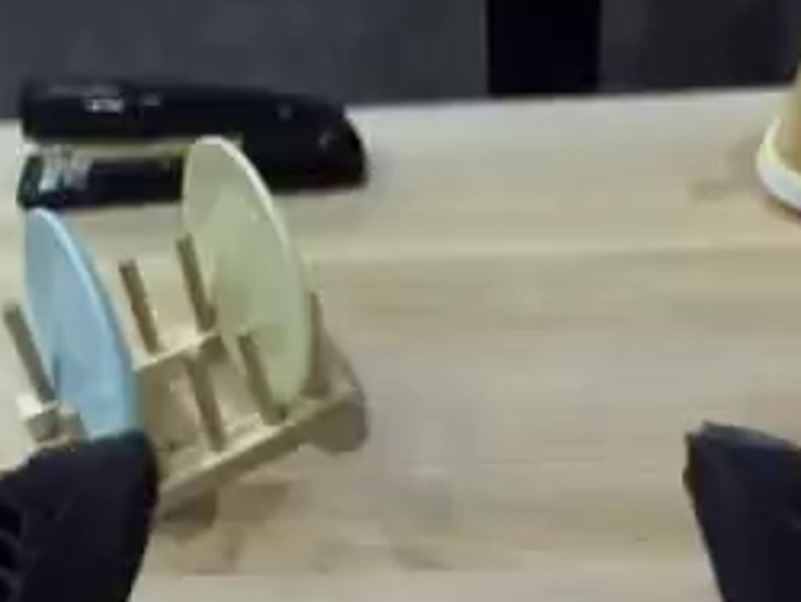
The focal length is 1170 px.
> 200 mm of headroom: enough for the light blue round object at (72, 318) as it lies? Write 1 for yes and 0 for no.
1
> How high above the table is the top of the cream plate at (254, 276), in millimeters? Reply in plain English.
Measured up from the table, the highest point of the cream plate at (254, 276) is at 108 mm.
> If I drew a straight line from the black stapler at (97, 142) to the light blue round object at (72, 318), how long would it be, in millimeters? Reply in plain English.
Going straight from the black stapler at (97, 142) to the light blue round object at (72, 318) covers 190 mm.
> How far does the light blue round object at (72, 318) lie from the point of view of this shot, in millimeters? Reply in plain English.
The camera sees the light blue round object at (72, 318) at a depth of 438 mm.
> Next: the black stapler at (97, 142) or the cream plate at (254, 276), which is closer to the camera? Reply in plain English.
Measured from the camera, the closer of the black stapler at (97, 142) and the cream plate at (254, 276) is the cream plate.
